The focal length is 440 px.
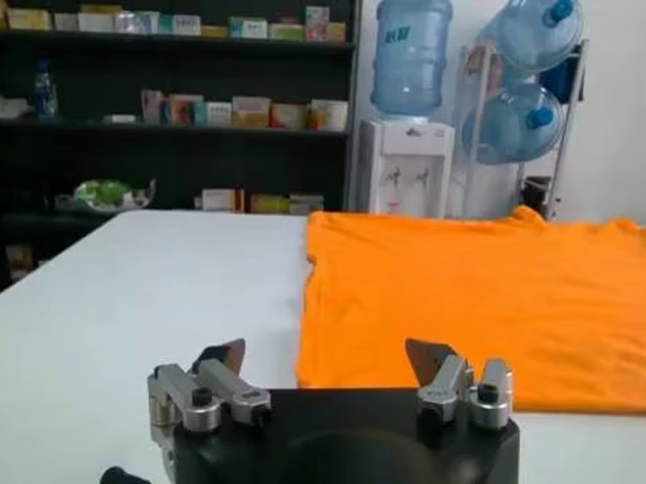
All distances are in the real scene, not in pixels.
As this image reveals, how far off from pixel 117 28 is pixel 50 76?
328 mm

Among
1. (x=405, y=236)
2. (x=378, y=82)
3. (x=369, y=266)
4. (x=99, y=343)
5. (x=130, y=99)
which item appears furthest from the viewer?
(x=130, y=99)

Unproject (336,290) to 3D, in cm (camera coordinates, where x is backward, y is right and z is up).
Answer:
(-43.1, 1.3, -4.8)

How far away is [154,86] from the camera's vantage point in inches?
68.66

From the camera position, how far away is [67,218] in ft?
5.378

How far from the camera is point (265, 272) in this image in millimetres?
470

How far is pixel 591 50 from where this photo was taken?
1.832m

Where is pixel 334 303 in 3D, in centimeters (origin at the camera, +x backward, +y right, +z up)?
(-40.6, 1.1, -5.7)

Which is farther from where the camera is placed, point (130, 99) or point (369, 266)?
point (130, 99)

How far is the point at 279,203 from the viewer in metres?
1.828

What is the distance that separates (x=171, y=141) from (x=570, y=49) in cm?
151.1

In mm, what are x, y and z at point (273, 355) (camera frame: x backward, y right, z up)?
(-325, -38, -86)

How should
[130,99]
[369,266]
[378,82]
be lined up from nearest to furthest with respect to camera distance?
[369,266], [378,82], [130,99]

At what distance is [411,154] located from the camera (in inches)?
60.68

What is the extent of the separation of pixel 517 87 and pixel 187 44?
1.217 metres

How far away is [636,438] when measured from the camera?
0.262 metres

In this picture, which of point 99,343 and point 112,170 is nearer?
point 99,343

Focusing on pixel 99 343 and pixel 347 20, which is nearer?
pixel 99 343

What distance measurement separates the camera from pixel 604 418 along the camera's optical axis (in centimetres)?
27.7

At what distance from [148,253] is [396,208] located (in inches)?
48.61

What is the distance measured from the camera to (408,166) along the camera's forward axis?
5.148 ft

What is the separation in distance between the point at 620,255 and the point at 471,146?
3.775 feet

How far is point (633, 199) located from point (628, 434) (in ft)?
7.234
